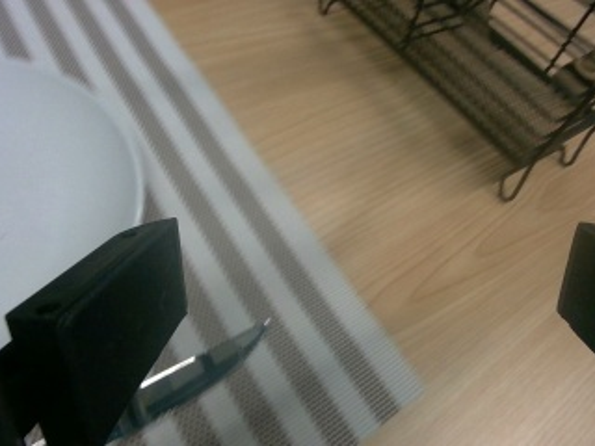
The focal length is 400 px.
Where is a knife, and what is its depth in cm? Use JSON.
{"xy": [183, 381], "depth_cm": 16.1}
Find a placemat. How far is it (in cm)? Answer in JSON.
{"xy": [324, 381], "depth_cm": 17.2}
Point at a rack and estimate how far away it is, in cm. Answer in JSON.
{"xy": [547, 41], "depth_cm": 35.1}
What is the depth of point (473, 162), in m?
0.255
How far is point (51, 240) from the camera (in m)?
0.179
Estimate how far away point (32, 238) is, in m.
0.179
